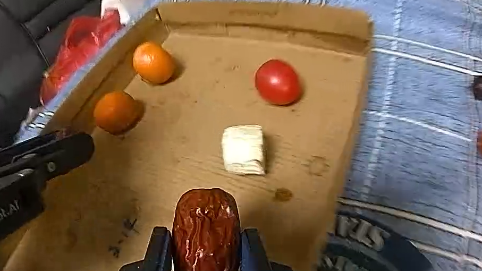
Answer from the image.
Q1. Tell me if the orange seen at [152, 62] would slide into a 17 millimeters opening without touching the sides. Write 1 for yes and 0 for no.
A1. 0

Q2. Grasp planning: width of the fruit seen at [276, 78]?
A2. ~2.9 centimeters

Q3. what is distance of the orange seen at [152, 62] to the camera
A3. ~24.9 centimeters

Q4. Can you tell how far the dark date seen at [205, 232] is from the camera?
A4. ~10.9 centimeters

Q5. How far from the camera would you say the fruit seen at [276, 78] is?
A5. ~20.6 centimeters

